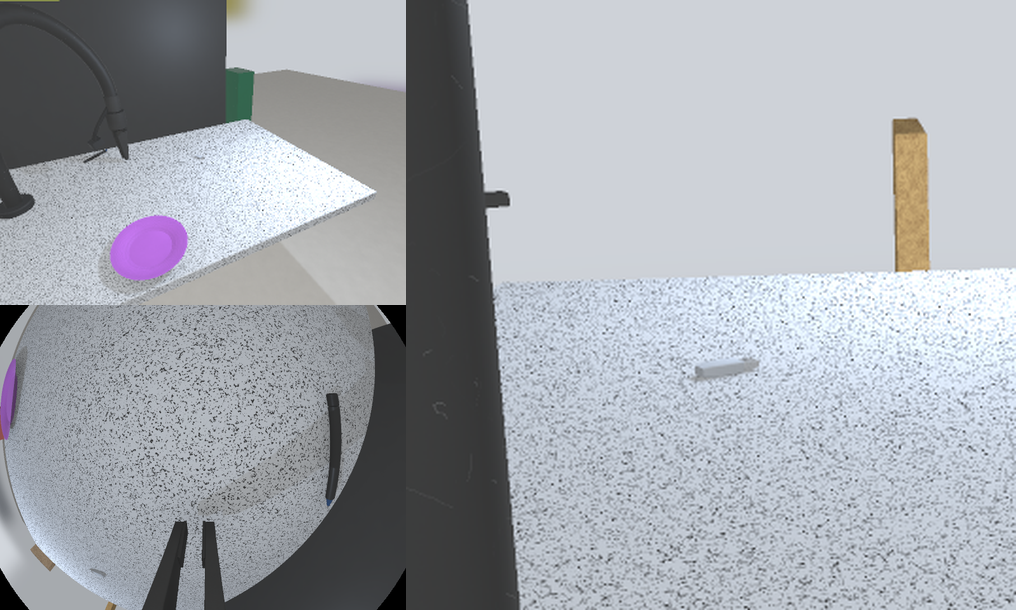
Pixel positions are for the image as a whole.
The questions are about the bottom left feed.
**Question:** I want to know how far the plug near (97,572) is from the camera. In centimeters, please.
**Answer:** 16.3

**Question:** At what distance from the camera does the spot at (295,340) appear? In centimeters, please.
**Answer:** 7.2

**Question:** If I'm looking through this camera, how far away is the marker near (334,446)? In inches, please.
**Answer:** 3.4

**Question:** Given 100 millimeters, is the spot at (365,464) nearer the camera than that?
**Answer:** no

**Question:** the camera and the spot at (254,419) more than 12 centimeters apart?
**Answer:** no

